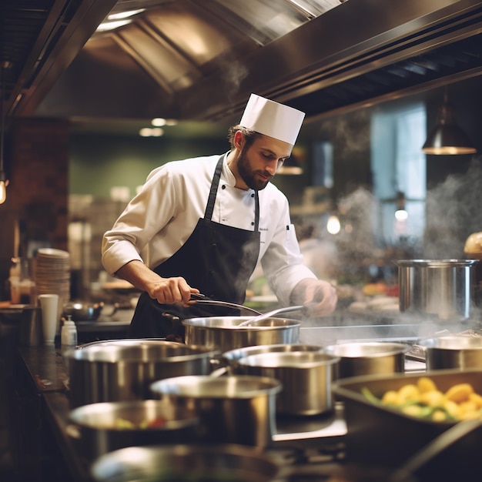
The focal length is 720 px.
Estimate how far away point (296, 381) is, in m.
1.53
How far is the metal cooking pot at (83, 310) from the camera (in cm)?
386.3
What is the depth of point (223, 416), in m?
1.28
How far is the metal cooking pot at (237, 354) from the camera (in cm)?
171.0
